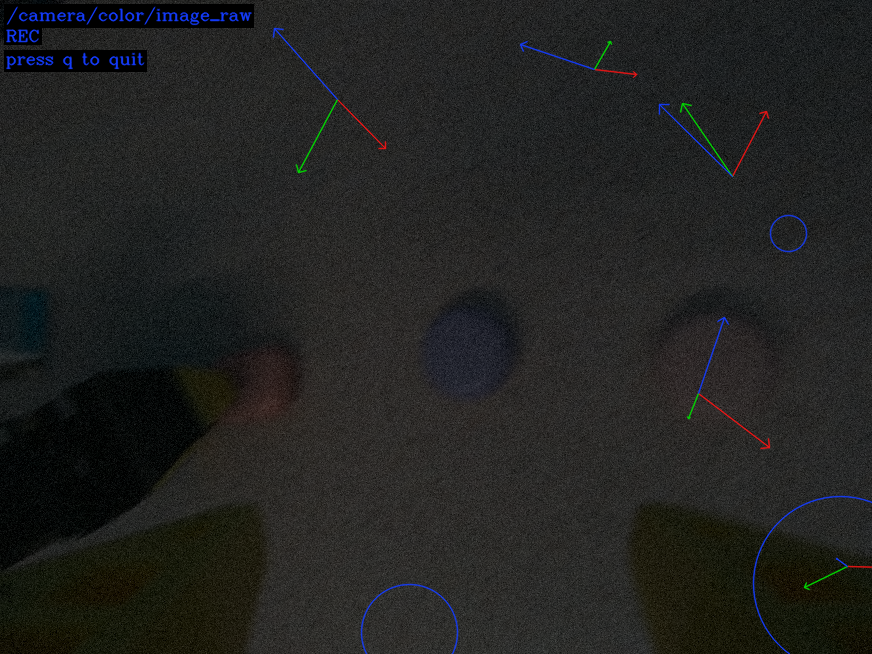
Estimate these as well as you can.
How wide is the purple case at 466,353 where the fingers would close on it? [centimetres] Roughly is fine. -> around 5 centimeters
